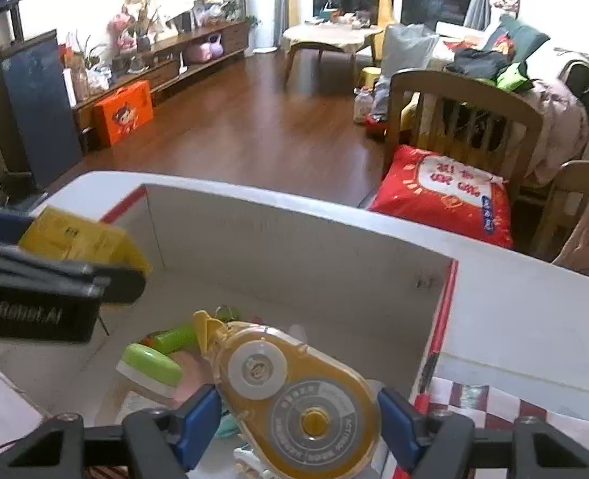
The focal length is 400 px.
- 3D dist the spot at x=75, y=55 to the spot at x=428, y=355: 2.8 meters.
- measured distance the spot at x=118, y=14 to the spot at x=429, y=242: 3.2 meters.
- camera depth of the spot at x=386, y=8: 3.9 meters.
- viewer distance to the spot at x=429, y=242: 0.5 meters.
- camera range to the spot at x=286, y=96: 3.1 meters.
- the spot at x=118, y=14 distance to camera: 2.6 meters.
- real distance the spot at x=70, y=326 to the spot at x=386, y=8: 4.7 meters.
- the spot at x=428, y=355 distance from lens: 0.2 meters.
